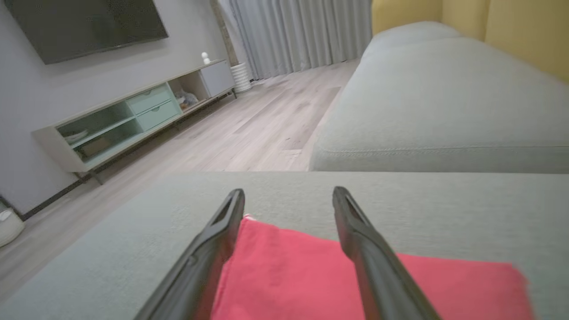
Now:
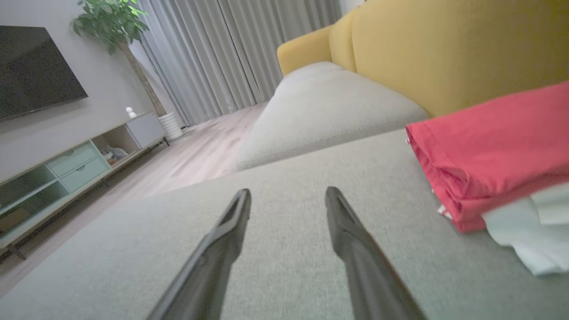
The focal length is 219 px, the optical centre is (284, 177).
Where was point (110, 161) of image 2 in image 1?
[182, 105]
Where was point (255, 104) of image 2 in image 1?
[331, 63]
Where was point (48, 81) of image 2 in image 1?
[134, 17]
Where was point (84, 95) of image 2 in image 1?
[165, 35]
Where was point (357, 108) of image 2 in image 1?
[519, 106]
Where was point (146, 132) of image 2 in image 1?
[217, 81]
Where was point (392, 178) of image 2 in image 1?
out of view
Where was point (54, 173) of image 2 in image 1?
[133, 110]
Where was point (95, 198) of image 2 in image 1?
[165, 139]
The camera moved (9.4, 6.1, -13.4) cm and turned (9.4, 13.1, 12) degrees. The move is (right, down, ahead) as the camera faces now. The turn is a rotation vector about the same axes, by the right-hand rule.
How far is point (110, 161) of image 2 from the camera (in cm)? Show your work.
In image 1: (182, 105)
Lens distortion: small
Corrected for the turn = (182, 105) rotated by (-9.4, -13.1, -12) degrees = (107, 166)
Disparity in y = 166 - 161 = 5 px, too small to triangulate
Depth ≈ 226.3 cm
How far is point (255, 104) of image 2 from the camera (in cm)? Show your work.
In image 1: (331, 63)
Lens distortion: small
Corrected for the turn = (331, 63) rotated by (-9.4, -13.1, -12) degrees = (260, 105)
Disparity in x = 260 - 255 = 5 px, too small to triangulate
Depth ≈ 366.9 cm
